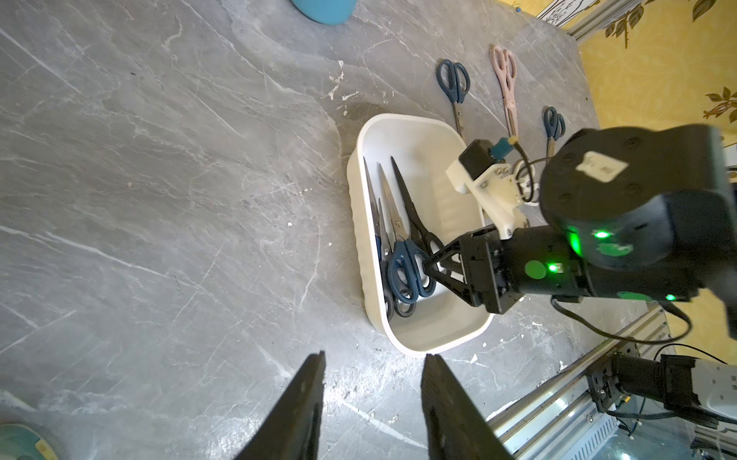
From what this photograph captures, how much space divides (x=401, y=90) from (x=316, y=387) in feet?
1.291

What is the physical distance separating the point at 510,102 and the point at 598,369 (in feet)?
1.626

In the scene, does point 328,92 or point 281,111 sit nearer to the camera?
point 281,111

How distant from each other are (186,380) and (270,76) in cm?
29.9

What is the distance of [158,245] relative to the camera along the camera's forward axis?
8.90 inches

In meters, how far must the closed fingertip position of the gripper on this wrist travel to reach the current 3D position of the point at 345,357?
0.208

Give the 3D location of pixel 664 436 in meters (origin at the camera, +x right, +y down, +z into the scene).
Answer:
(0.626, 0.428, 0.548)

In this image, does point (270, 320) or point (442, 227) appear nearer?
point (270, 320)

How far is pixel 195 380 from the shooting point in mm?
221

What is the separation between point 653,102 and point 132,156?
1.044 metres

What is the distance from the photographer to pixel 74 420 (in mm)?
187

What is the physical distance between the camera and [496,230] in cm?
24.2

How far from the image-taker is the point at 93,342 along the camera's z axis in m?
0.198

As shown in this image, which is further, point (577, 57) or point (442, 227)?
point (577, 57)

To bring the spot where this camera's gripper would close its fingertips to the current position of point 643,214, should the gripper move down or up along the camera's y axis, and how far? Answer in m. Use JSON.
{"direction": "up", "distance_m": 0.054}

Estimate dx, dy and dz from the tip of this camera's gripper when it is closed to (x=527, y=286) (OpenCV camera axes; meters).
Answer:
(0.134, 0.001, 0.126)

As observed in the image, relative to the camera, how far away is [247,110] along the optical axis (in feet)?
0.922

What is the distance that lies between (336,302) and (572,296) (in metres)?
0.218

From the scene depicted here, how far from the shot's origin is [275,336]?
10.04 inches

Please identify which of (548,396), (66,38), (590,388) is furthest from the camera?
(590,388)

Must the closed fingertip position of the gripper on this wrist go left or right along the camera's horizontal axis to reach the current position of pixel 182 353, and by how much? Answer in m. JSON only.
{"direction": "left", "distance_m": 0.161}

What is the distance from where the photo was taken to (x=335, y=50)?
0.348 m

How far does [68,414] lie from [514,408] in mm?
487

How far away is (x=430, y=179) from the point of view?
1.246ft

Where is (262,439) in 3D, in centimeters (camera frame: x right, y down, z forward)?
(-2.5, 4.6, 5.9)

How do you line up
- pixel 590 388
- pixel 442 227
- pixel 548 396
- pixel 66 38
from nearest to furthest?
pixel 66 38 → pixel 442 227 → pixel 548 396 → pixel 590 388

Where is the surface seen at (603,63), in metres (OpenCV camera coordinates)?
(0.656, -0.420, 0.722)
